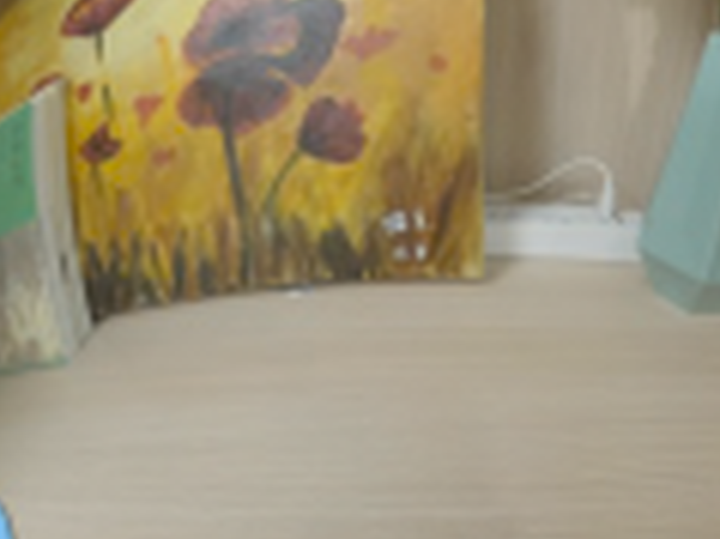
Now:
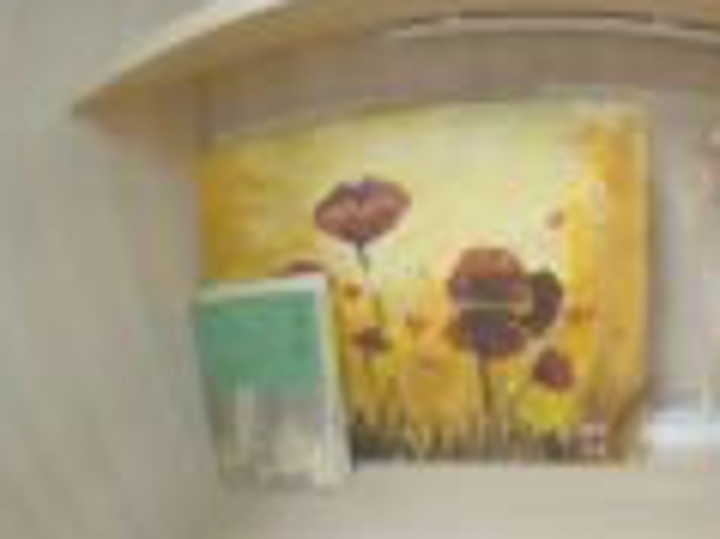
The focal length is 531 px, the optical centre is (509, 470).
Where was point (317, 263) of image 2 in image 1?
[55, 73]
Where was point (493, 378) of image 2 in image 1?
[242, 157]
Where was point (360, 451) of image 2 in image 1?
[98, 301]
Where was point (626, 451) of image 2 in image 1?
[461, 255]
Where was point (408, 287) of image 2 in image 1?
[141, 62]
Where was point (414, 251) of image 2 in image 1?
[153, 17]
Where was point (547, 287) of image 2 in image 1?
[322, 12]
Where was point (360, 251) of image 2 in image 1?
[97, 41]
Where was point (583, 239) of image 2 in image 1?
out of view
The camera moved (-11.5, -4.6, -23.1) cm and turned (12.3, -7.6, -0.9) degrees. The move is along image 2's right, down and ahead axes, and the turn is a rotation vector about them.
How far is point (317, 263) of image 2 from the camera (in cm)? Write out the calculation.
Match in image 1: (55, 73)
Lens distortion: too large to triangulate
Estimated depth ≈ 51.4 cm
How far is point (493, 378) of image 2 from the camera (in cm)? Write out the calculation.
Match in image 1: (242, 157)
Lens distortion: too large to triangulate
Estimated depth ≈ 56.0 cm
